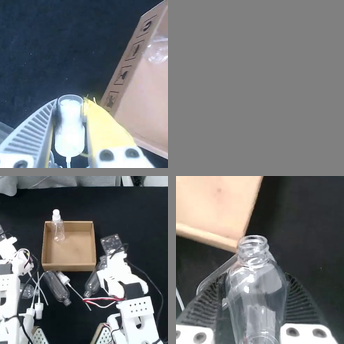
[request] Say the depth of the spot at [209, 208].
A. 139 millimetres
B. 205 millimetres
[reply] B
[request] Work out how far the spot at [272, 184] is from the camera's viewpoint.
A. 318 millimetres
B. 469 millimetres
C. 215 millimetres
D. 692 millimetres
[reply] C
[request] Camera distance of the spot at [323, 263]?
A. 209 millimetres
B. 105 millimetres
C. 416 millimetres
[reply] A
[request] Check: the spot at [184, 287] nearer than 90 millimetres to camera?
A. Yes
B. No
[reply] B
[request] Give me the direct distance from the spot at [209, 208] to the spot at [320, 247].
A. 70 millimetres
B. 155 millimetres
[reply] B
[request] How far does the camera sit from the spot at [339, 280]?
A. 491 millimetres
B. 319 millimetres
C. 753 millimetres
D. 208 millimetres
[reply] D
[request] What's the 3D distance the spot at [339, 280] to the spot at [272, 192]?
A. 144 millimetres
B. 73 millimetres
C. 285 millimetres
D. 37 millimetres
[reply] A
[request] In this picture, how far from the camera is the spot at [320, 247]?
A. 461 millimetres
B. 211 millimetres
[reply] B
